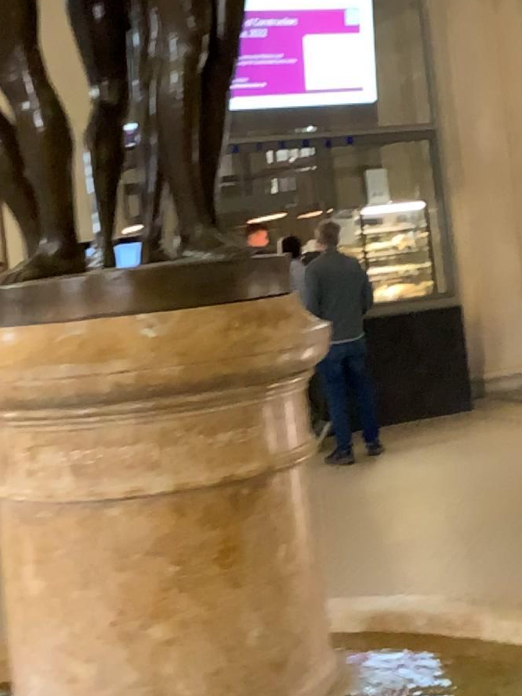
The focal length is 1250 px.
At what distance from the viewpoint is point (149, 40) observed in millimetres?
1616

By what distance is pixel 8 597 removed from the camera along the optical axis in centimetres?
169

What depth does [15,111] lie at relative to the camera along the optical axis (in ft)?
5.47

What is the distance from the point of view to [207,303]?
1605mm

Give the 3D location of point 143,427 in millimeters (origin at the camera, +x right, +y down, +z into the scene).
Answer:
(-147, 98, 1583)

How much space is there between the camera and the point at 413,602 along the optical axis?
2.66 meters

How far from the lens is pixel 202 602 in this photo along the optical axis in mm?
1615

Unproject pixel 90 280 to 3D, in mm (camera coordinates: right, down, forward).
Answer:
(-223, -89, 1647)

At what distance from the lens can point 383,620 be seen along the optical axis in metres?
2.63

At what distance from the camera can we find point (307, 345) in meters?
1.67

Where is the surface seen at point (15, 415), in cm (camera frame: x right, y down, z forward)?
(-31, 8, 161)

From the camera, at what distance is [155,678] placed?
161 centimetres
